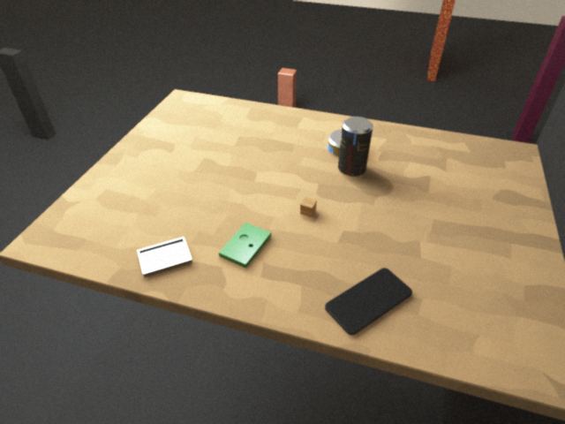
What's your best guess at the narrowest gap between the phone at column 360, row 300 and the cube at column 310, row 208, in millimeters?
Approx. 184 mm.
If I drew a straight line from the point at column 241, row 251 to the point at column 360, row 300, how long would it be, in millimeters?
Approx. 235 mm.
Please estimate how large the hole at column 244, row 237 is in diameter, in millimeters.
Approx. 18 mm.
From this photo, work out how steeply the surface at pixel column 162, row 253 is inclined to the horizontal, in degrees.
Approx. 0 deg.
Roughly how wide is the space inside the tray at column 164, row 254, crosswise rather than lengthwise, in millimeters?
Approx. 57 mm.
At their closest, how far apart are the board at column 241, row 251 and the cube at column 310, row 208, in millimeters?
Approx. 87 mm.
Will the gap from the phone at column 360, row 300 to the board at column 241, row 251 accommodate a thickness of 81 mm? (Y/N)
Y.
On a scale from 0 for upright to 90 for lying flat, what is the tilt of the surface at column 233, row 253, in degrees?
Approx. 89 deg.
